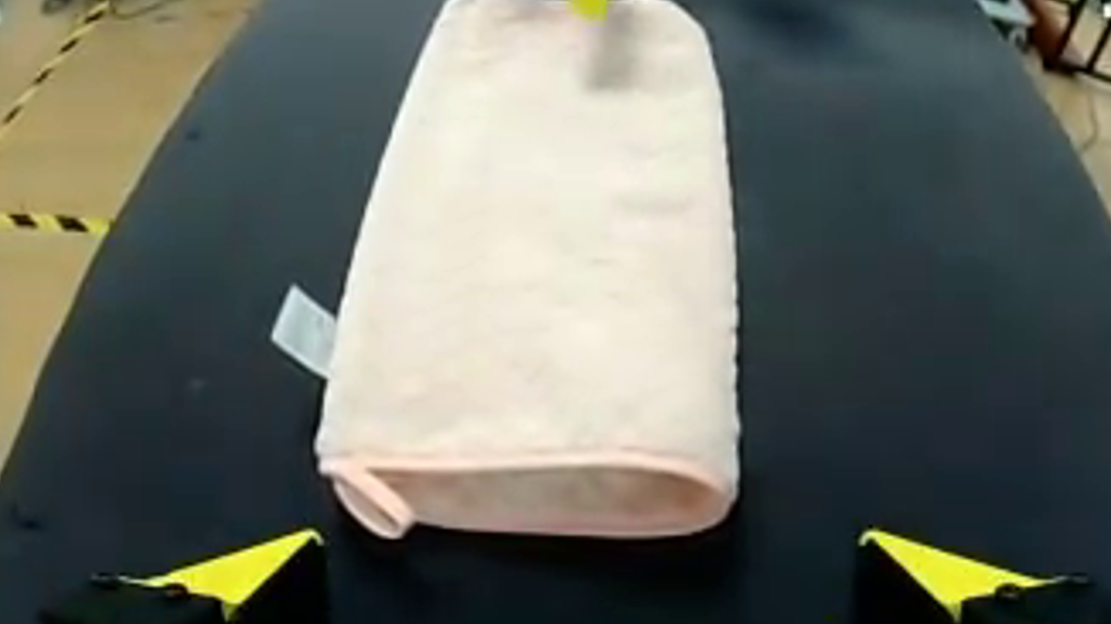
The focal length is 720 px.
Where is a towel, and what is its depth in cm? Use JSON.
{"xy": [550, 281], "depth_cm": 31.4}
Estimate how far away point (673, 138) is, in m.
0.38
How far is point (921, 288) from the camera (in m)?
0.37
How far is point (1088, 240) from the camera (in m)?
0.41
